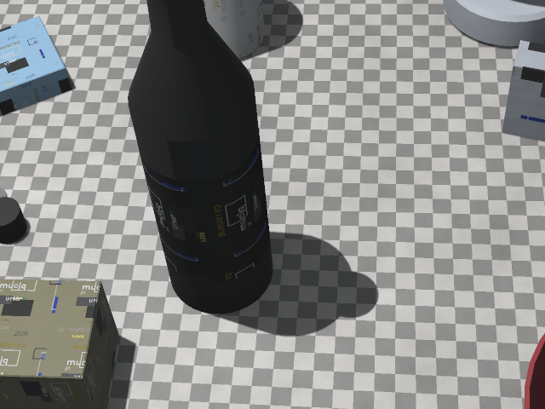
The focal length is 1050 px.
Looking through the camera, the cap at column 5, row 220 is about 784mm away.
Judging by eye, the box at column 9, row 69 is 878mm from the camera.
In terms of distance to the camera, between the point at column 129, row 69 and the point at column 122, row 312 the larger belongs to the point at column 129, row 69.
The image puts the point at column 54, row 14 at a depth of 959mm.
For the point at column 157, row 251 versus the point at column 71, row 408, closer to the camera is the point at column 71, row 408.
